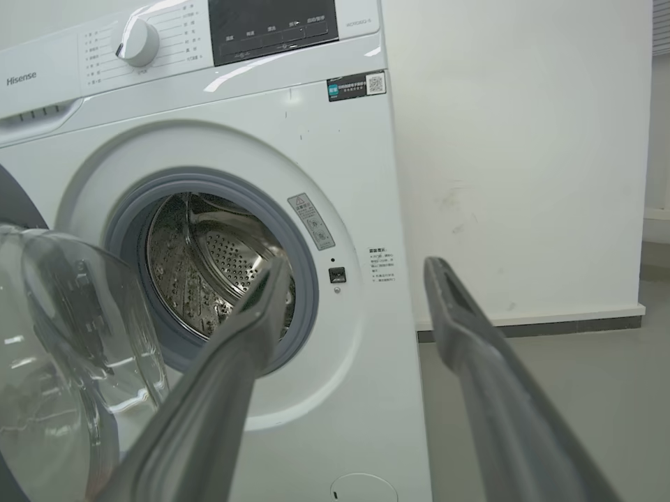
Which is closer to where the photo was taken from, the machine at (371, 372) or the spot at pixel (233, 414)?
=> the spot at pixel (233, 414)
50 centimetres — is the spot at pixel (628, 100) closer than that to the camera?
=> no
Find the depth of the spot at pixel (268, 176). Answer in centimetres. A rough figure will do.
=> 46 centimetres
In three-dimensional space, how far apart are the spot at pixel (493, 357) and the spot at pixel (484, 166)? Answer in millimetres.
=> 976 millimetres
